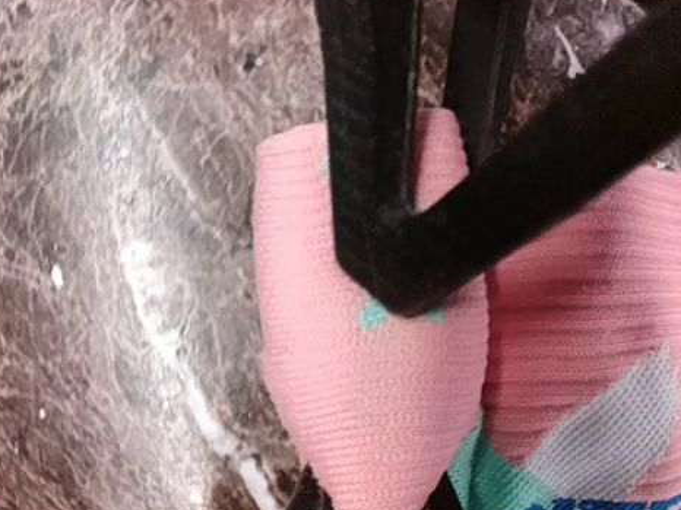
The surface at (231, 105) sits 11.0 centimeters from the camera.
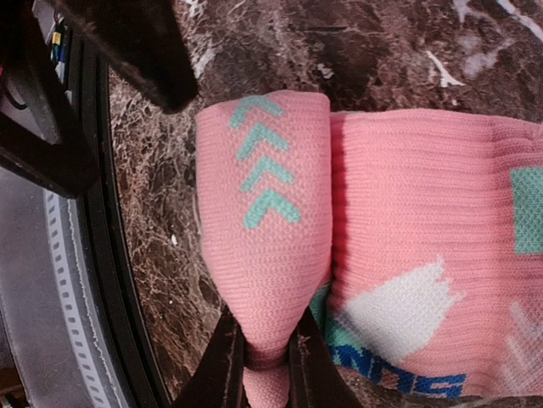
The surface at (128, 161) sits 16.0 centimeters from the camera.
